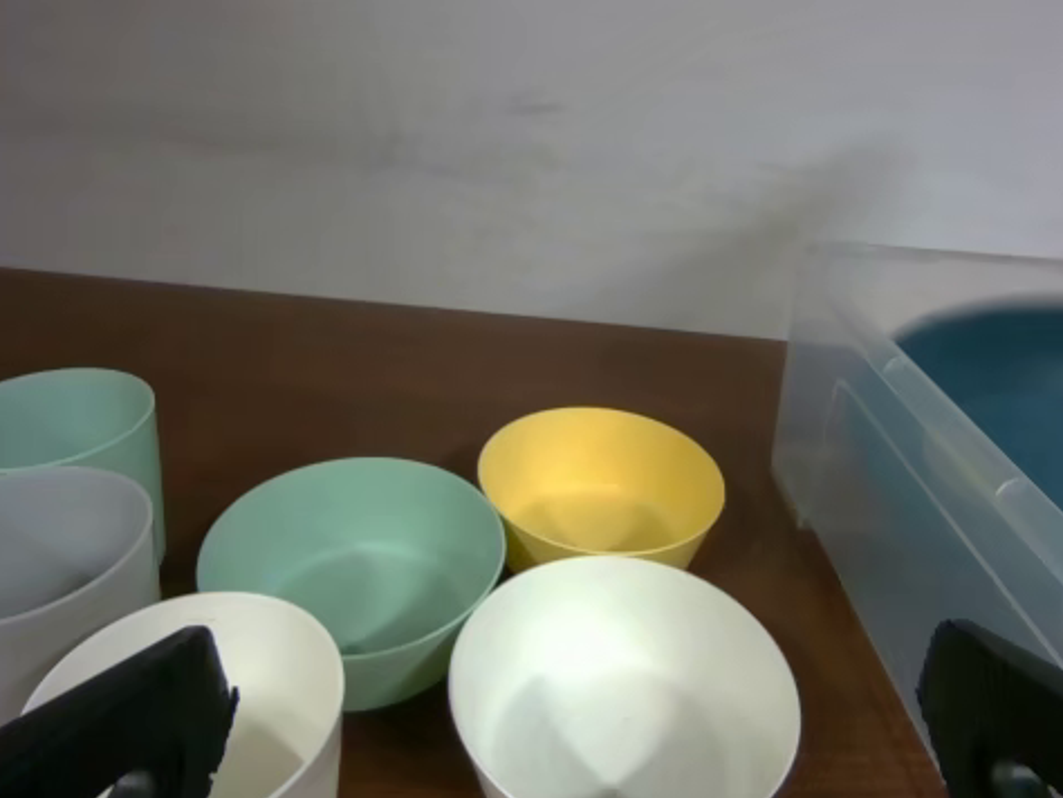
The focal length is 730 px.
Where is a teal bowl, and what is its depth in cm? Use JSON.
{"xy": [364, 539], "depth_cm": 34.8}
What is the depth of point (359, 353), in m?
0.540
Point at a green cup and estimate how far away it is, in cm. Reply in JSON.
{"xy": [70, 415], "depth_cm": 31.2}
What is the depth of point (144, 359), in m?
0.502
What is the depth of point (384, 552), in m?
0.348
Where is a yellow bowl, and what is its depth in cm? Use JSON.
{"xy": [604, 485], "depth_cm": 40.9}
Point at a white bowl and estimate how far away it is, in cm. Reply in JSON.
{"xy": [629, 698], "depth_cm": 28.9}
